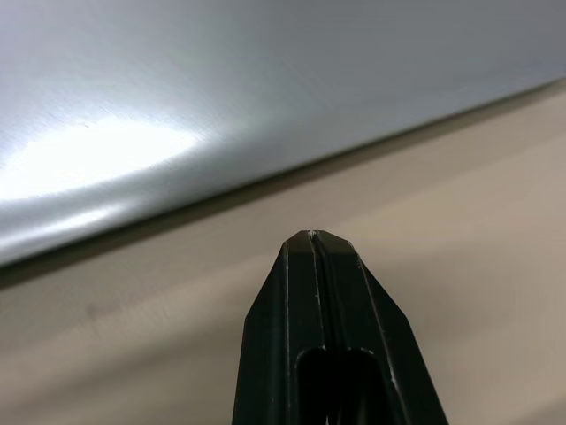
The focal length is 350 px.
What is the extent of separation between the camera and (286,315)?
0.204ft

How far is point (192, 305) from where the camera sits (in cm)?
9.1

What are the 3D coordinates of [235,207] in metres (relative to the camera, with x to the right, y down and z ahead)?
(-0.014, -0.001, 0.105)

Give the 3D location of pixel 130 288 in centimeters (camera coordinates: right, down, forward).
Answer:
(-4.3, 2.2, 9.7)

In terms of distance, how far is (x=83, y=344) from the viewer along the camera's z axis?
0.089 metres

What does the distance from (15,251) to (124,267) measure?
1.04 inches

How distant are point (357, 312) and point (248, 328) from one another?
2.0 centimetres

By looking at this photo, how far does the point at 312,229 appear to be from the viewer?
0.342 ft

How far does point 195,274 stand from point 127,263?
0.020m

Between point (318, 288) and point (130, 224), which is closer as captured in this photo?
point (318, 288)

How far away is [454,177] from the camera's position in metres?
0.127

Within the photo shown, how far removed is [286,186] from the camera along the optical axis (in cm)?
11.0

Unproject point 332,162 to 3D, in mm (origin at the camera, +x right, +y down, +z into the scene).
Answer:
(17, -16, 120)

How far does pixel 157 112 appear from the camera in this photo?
0.097 meters

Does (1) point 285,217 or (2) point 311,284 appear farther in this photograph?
(1) point 285,217

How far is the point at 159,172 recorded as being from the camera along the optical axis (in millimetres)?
103

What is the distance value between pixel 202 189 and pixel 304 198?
0.104 feet

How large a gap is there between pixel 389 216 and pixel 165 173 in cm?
7.1

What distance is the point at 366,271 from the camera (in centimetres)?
7.4

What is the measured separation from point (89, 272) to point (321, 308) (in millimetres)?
70

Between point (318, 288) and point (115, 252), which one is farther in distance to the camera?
point (115, 252)
